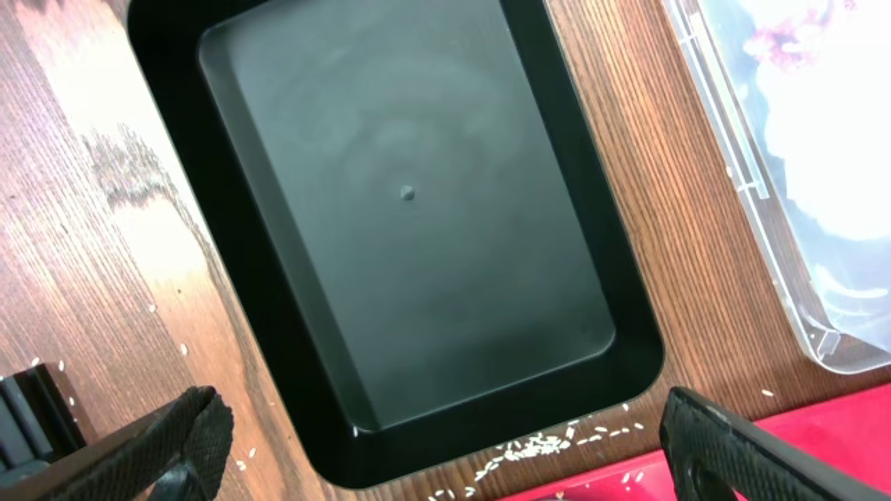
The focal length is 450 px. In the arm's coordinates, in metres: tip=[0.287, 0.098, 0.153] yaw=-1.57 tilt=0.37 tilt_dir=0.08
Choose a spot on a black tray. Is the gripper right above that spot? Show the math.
Black tray: pixel (376, 118)
Where the gripper would land: (454, 285)
Error right in the image ≈ -0.044 m
Error up in the image ≈ 0.093 m
Image right, in the arm's axes = (cos(yaw), sin(yaw)) = (cos(-1.57), sin(-1.57)) = (0.001, -1.000)
Image up, in the arm's axes = (-sin(yaw), cos(yaw)) = (1.000, 0.001)
Move = error right * image right + error up * image up = -0.044 * (0.001, -1.000) + 0.093 * (1.000, 0.001) = (0.093, 0.044) m
Target = tip + move = (0.287, 0.098) + (0.093, 0.044) = (0.380, 0.142) m
Length of the move = sqrt(0.093^2 + 0.044^2) = 0.103 m
Lined up (within 0.02 m)? 0.103 >= 0.02, so no
